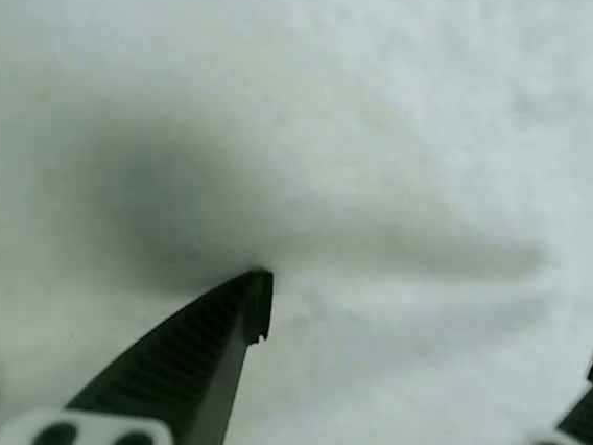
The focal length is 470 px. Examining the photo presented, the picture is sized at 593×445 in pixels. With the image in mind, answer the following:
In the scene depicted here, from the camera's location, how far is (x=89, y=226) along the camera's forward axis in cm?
13.0

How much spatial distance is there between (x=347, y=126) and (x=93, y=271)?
85 millimetres

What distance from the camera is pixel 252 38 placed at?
0.105 meters

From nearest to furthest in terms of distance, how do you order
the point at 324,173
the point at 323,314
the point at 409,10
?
the point at 409,10
the point at 324,173
the point at 323,314

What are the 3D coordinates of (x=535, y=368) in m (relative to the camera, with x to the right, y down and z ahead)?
(0.081, 0.049, 0.166)

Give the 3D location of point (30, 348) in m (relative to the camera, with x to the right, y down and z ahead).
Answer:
(-0.087, 0.041, 0.154)

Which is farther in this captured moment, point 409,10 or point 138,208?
point 138,208

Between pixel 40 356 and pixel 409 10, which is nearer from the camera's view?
pixel 409 10

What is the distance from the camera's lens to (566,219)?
0.136 m

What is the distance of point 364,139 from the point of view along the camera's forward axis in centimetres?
12.0

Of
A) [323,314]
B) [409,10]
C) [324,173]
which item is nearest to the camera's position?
[409,10]

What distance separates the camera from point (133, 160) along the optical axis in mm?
120

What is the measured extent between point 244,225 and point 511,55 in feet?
0.256

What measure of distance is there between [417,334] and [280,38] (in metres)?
0.103

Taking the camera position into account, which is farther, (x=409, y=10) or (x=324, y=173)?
(x=324, y=173)

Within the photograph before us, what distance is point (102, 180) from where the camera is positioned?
12.3 cm

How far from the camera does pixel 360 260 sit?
142 millimetres

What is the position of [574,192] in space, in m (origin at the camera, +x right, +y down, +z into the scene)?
(0.075, -0.008, 0.131)

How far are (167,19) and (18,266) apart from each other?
0.280 feet

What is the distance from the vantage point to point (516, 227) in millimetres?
137

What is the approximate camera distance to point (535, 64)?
0.364ft

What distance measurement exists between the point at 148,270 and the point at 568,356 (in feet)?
0.460

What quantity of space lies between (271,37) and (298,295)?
77mm
